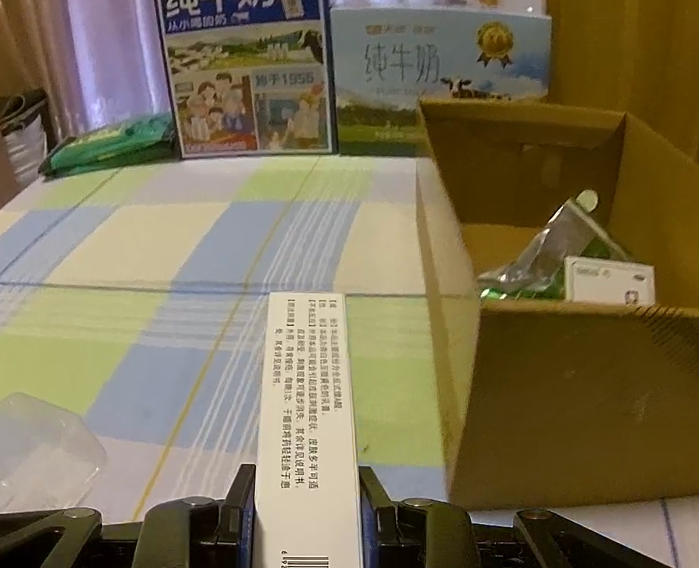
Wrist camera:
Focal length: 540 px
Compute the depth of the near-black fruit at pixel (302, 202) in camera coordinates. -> No near-black fruit in view, so I can't say.
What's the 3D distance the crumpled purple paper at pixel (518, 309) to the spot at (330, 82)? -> I can't answer that: there isn't a crumpled purple paper in the photo.
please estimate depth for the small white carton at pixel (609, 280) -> 0.280m
